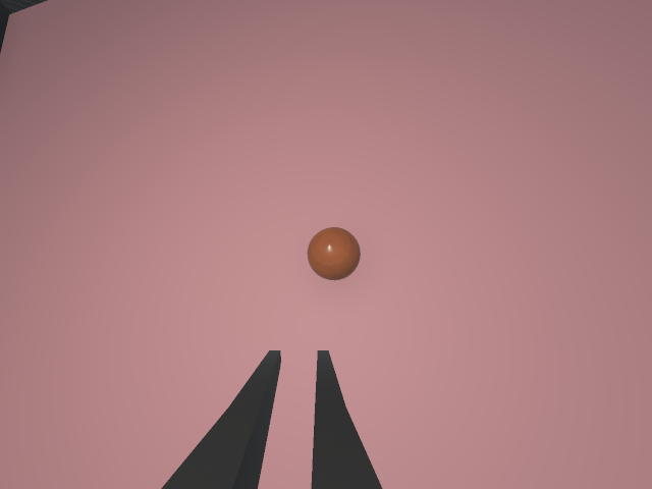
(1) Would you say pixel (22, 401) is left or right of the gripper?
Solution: Left for pixel (22, 401).
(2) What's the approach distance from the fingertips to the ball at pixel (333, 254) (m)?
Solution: I'd say 0.189 m.
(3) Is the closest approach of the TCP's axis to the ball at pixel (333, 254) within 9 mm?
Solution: no
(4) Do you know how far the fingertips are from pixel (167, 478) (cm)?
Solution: Distance is 29.9 cm.
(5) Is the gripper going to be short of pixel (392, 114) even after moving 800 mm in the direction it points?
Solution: no
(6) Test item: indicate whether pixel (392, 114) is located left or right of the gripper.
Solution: My answer: right.
